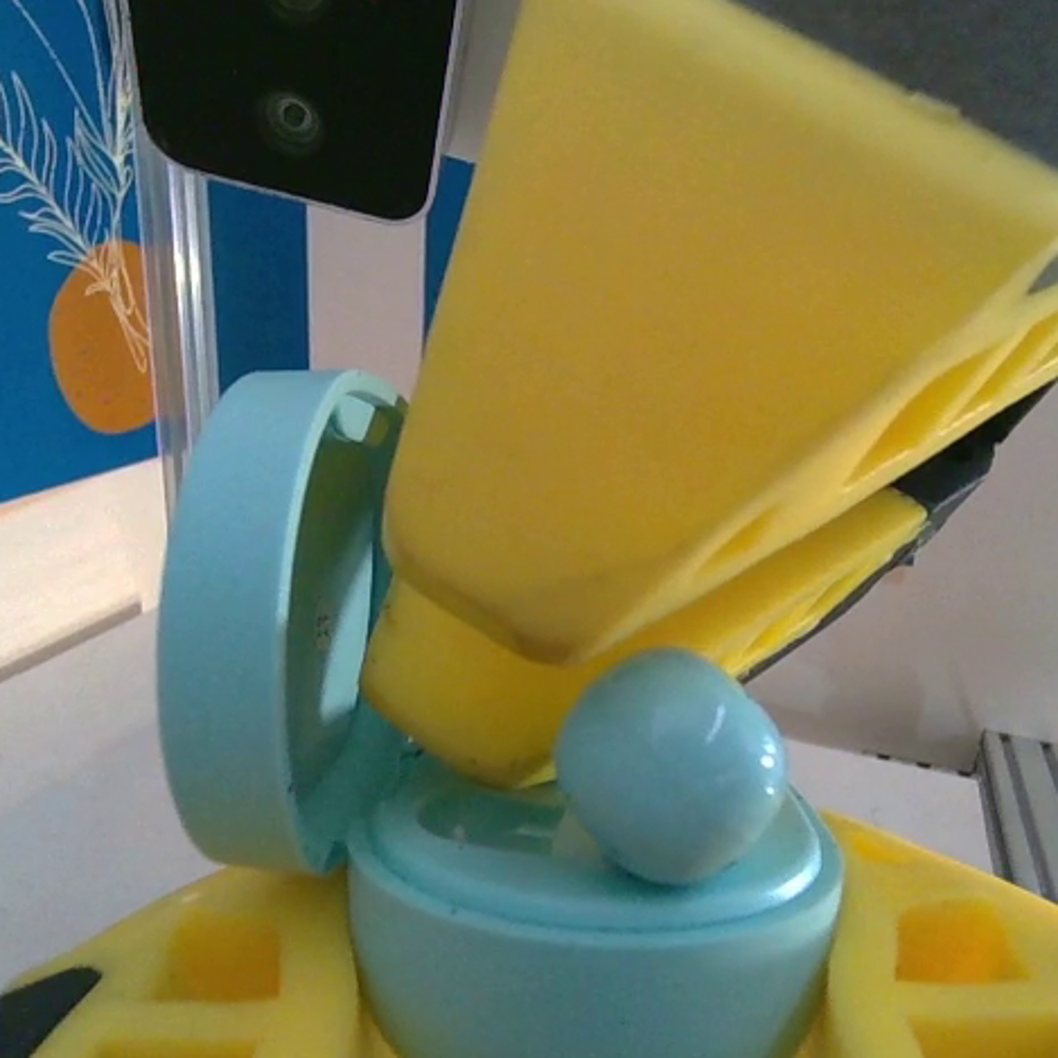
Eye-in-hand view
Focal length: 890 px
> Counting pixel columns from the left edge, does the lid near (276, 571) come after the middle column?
No.
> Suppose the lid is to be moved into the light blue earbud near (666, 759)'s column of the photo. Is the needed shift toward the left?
No.
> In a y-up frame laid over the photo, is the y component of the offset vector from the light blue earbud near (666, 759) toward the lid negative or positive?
Positive.
